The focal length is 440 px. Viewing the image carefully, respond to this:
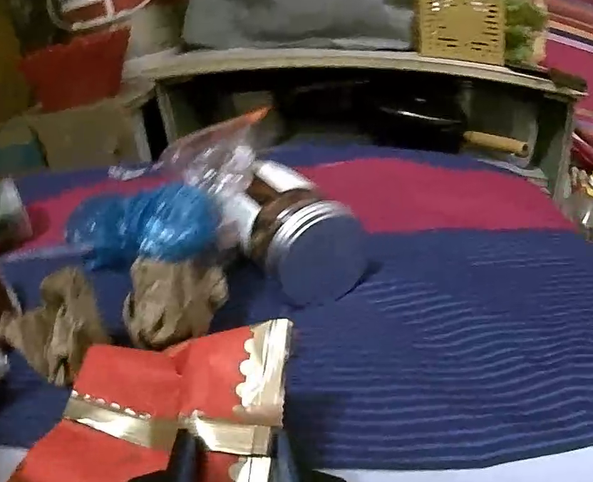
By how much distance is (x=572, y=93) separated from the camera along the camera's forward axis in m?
0.597

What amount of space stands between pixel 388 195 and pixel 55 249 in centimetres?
26.2

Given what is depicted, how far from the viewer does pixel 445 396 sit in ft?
0.589

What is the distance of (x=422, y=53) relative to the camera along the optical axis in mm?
682

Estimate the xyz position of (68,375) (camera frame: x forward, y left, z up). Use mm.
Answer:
(186, 111, -63)

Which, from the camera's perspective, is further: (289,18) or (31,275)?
(289,18)

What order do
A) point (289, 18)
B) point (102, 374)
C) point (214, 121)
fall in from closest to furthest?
point (102, 374) → point (289, 18) → point (214, 121)

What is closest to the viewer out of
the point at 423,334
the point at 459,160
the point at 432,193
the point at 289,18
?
the point at 423,334

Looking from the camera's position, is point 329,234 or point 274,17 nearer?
point 329,234

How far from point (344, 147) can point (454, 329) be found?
0.230 m

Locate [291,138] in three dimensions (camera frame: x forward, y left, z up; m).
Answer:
(0.890, 0.006, 0.211)

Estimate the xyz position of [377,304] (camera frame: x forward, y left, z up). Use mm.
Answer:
(235, -44, -33)

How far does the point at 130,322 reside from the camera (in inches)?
7.77

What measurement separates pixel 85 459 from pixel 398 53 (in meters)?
0.758

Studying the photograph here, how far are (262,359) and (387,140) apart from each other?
727 millimetres

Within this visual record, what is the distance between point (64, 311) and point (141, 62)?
81.6 cm

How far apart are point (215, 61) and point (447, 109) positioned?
419 mm

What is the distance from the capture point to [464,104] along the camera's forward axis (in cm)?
83.0

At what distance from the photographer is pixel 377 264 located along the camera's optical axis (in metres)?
0.263

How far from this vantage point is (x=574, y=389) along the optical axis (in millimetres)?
174

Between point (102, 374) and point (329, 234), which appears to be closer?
point (102, 374)

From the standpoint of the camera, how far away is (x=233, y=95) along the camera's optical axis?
0.815 m

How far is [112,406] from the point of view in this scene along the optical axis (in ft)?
0.464
